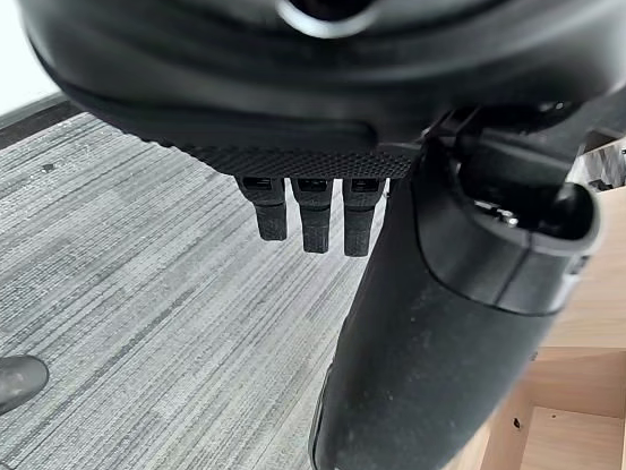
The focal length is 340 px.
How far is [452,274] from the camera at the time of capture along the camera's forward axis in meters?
0.061

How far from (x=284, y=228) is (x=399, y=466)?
110 mm

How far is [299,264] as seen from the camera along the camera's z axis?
793 mm

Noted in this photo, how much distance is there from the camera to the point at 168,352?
61.3 centimetres

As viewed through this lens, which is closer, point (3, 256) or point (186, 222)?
point (3, 256)

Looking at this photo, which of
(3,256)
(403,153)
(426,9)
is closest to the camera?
(426,9)

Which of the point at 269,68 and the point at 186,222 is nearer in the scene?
the point at 269,68

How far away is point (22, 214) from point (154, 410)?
35.7cm

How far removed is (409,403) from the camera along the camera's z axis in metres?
0.076

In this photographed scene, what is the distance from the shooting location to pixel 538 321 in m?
0.060

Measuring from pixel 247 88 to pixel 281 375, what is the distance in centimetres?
73.3

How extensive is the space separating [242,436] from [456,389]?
0.693 metres

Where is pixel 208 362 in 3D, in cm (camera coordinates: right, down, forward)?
(-18.6, 23.2, 64.5)

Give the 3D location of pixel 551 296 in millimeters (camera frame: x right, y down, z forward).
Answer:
(43, 11, 58)

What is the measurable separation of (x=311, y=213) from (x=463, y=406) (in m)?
0.102

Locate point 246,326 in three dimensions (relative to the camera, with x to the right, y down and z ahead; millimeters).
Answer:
(-130, 181, 696)

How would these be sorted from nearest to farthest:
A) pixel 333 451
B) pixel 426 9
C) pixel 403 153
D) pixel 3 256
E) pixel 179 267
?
1. pixel 426 9
2. pixel 403 153
3. pixel 333 451
4. pixel 3 256
5. pixel 179 267

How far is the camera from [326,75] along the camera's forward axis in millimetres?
51

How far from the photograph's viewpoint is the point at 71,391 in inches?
21.08

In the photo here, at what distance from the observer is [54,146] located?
58.9 cm

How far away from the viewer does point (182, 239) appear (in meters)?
0.662

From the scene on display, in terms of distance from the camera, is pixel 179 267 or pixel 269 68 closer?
pixel 269 68

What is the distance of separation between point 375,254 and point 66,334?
615 mm
